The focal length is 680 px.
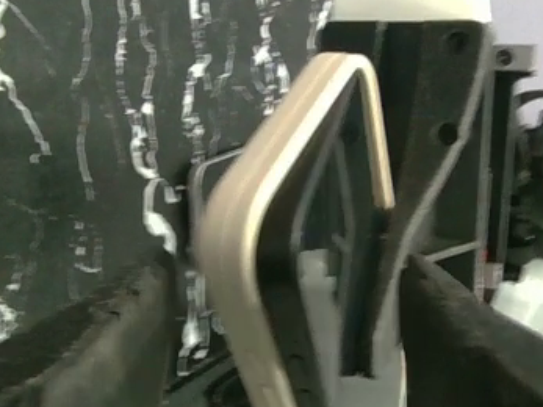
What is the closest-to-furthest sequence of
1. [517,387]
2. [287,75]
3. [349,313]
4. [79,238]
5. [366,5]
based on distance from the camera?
[517,387]
[349,313]
[366,5]
[79,238]
[287,75]

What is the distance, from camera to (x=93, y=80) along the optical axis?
358mm

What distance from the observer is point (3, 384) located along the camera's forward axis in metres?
0.08

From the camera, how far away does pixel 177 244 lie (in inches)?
17.17

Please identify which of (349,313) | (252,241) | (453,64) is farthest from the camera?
(453,64)

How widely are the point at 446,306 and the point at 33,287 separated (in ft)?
0.88

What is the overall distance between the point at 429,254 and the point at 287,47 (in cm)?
35.7

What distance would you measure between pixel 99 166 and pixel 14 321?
91 millimetres

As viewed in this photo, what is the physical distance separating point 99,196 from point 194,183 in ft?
0.27

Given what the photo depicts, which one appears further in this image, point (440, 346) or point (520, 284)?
point (520, 284)

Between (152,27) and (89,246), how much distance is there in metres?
0.13

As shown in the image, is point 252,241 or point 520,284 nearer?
point 252,241

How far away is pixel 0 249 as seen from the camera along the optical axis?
316 mm

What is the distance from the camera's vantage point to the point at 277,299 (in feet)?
0.44

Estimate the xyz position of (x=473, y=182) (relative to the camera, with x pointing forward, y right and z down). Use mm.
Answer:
(228, 69, -7)

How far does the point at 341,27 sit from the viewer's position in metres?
0.24

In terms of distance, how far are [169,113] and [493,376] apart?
0.36m

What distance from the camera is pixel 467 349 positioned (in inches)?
3.64

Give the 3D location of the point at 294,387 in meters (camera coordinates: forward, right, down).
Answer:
(0.152, 0.005, 0.041)

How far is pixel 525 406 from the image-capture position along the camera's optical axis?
0.07 metres

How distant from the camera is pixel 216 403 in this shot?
0.48 meters

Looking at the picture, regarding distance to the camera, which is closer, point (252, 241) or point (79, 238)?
point (252, 241)

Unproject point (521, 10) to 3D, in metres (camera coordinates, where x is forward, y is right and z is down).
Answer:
(0.672, 0.254, -0.196)
